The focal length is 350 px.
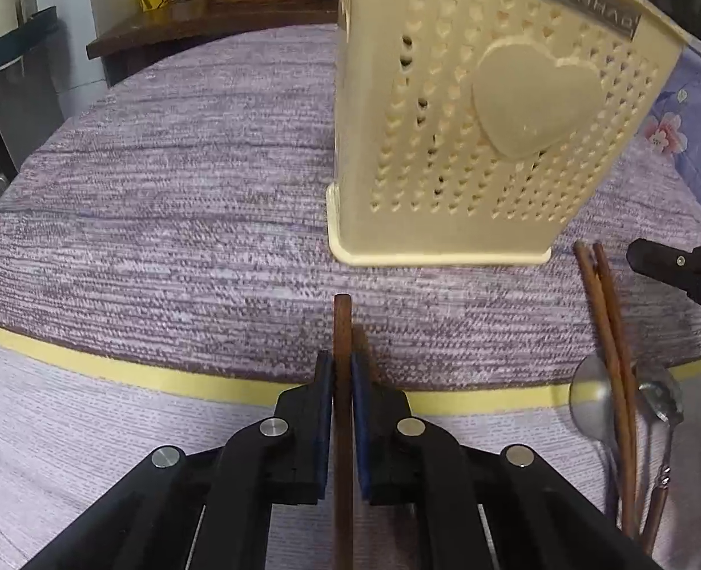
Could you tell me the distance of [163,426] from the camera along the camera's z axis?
0.12 m

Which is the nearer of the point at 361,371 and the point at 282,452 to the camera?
the point at 282,452

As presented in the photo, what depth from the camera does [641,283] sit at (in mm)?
187

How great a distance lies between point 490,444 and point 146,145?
282 millimetres

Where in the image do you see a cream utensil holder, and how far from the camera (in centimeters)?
(478, 115), 10.3 centimeters

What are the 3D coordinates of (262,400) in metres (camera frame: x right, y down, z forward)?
(-0.034, 0.045, 0.129)

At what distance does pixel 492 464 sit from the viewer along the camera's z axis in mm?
68

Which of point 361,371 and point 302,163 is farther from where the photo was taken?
point 302,163

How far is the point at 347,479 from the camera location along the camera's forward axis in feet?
0.35

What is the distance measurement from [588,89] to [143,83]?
38.7 centimetres

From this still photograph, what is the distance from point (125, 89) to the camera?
0.27 m

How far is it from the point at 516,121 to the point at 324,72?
0.857 ft

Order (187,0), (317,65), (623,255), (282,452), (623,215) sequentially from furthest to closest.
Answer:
1. (187,0)
2. (317,65)
3. (623,215)
4. (623,255)
5. (282,452)

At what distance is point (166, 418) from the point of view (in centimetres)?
11.8

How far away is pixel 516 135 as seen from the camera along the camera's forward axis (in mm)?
109

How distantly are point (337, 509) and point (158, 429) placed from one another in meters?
0.07

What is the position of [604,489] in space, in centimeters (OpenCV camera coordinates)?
(12.0, 9.8, 11.1)

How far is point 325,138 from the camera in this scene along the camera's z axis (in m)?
0.23
